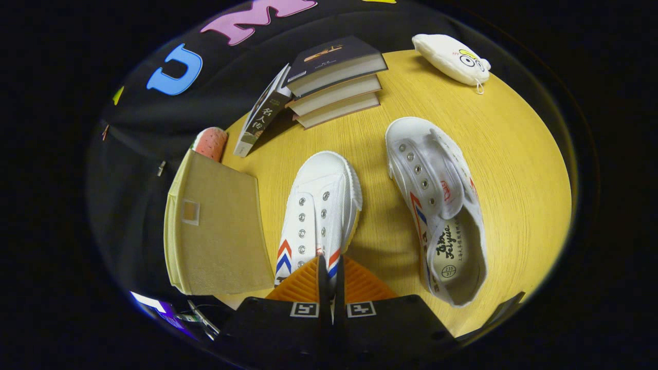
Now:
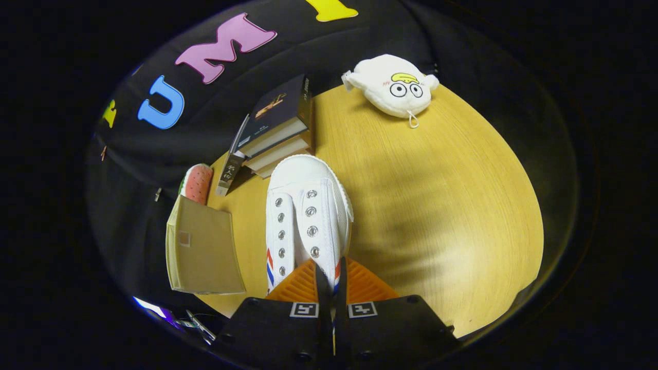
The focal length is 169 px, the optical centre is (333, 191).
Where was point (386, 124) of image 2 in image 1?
[453, 87]
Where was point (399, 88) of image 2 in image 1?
[467, 60]
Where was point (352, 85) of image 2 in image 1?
[422, 47]
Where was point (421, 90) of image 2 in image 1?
[482, 66]
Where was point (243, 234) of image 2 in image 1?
[274, 201]
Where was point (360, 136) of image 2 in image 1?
[430, 92]
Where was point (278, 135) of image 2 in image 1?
[347, 71]
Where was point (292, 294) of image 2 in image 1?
on the gripper
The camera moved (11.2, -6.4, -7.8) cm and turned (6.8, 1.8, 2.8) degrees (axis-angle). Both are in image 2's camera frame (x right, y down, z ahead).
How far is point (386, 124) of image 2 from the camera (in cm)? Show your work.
Same point in image 1: (453, 87)
Lens distortion: too large to triangulate
Estimated depth ≈ 31.3 cm
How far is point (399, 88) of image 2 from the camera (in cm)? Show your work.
Same point in image 1: (467, 60)
Lens distortion: too large to triangulate
Estimated depth ≈ 23.4 cm
